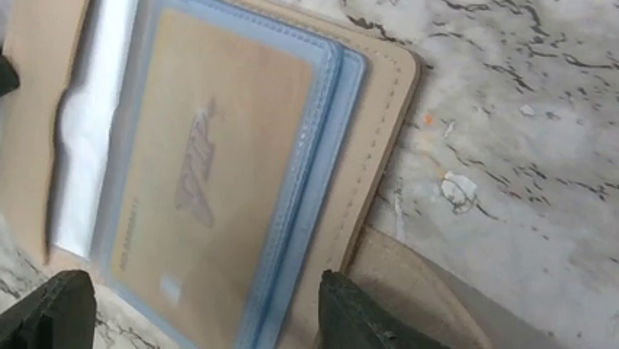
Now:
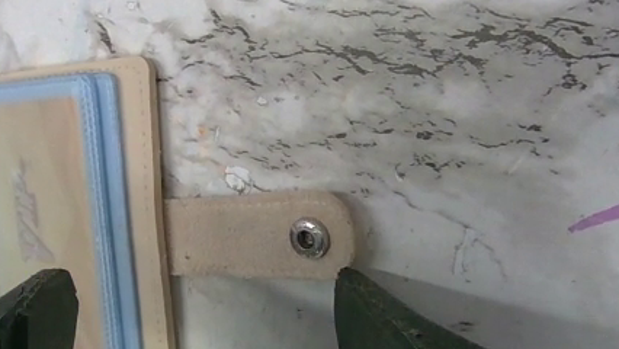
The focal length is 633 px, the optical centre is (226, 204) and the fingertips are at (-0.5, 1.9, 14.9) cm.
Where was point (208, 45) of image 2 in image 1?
[476, 18]
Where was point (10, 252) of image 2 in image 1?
[162, 190]
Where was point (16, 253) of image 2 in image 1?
[169, 195]
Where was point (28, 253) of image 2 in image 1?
[183, 202]
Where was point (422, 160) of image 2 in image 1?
out of view
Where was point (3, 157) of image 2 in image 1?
[190, 86]
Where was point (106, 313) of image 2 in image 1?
[251, 307]
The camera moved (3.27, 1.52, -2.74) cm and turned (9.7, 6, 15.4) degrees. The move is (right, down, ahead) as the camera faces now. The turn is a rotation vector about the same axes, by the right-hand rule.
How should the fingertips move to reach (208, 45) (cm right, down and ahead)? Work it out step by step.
In image 1: (476, 18)
Lens distortion: small
Without the rotation = (476, 18) rotated by (-9.7, -6, -15.4) degrees = (355, 86)
Disparity in x = 355 − 208 = 147 px
Pixels from centre = 355 − 226 = 129 px
Depth = (focal length × move right − pixels from centre × move ahead) ÷ disparity = (633 × 3.27 − 129 × (-2.74)) ÷ 147 = (2069.91 − (-353.46)) ÷ 147 = 2423.37 ÷ 147 = 16.5 cm
Right of the camera = (x − centre x) × depth ÷ focal length = (208 − 226) × 16.5 ÷ 633 = -0.5 cm
Down from the camera = (y − centre y) × depth ÷ focal length = (45 − 204) × 16.5 ÷ 633 = -4.1 cm
From the fingertips = (right, down, depth) − fingertips = (-0.5, -4.1, 16.5) − (-0.5, 1.9, 14.9) = (0.0, -6.0, 1.6) cm
Between the fingers? no
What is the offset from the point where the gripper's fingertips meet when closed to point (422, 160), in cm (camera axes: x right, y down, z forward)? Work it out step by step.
In image 1: out of view, so can't triangulate
Depth ≈ 13.8 cm
Right of the camera = (x − centre x) × depth ÷ focal length = (422 − 226) × 13.8 ÷ 633 = 4.3 cm
Down from the camera = (y − centre y) × depth ÷ focal length = (160 − 204) × 13.8 ÷ 633 = -1.0 cm
From the fingertips = (right, down, depth) − fingertips = (4.3, -1.0, 13.8) − (-0.5, 1.9, 14.9) = (4.8, -2.9, -1.1) cm
Between the fingers? no
